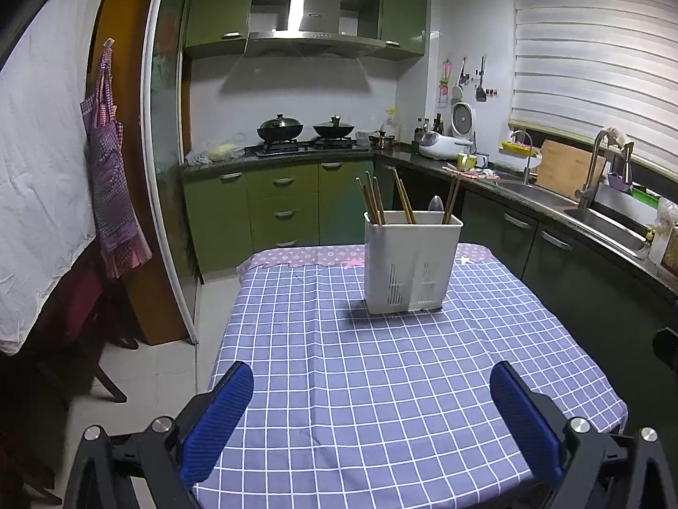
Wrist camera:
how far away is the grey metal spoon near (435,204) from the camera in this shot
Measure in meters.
0.459 m
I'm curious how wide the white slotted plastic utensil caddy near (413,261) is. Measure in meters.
0.144 m
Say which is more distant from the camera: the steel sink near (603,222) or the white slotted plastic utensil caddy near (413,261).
the steel sink
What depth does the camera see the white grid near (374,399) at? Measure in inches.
13.3 in
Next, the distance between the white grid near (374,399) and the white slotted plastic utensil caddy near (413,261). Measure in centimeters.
21.3 cm
